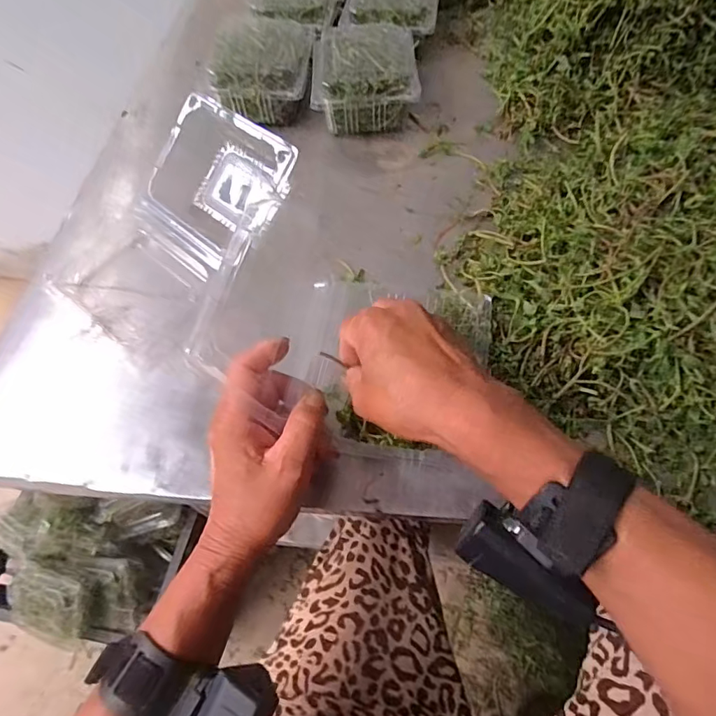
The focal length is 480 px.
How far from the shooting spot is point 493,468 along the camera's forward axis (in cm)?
23.3

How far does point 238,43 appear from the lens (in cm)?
54.0

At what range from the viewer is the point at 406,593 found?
0.468m

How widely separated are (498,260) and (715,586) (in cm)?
29.2

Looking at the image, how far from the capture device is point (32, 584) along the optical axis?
0.739 m

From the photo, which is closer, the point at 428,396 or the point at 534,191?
the point at 428,396

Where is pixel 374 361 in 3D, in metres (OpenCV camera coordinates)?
(0.009, 0.002, 0.275)

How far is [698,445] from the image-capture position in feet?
1.099

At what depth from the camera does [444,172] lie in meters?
0.502

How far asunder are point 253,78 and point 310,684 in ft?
1.958

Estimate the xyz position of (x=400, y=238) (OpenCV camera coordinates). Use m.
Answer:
(0.040, -0.114, 0.460)

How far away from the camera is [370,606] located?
0.451m

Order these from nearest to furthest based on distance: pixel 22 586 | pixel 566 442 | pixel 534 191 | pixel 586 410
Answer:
pixel 566 442
pixel 586 410
pixel 534 191
pixel 22 586

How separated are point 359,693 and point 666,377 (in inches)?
13.92

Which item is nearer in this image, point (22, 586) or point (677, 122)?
point (677, 122)

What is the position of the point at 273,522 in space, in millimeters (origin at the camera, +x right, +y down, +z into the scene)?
(-50, 96, 282)

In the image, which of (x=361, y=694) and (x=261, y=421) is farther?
(x=361, y=694)

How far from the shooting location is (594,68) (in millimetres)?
552

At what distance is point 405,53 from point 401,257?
9.78 inches

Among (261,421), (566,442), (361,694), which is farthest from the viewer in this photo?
(361,694)

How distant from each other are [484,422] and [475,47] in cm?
58.7

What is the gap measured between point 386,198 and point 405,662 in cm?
44.0

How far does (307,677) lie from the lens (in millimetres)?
410
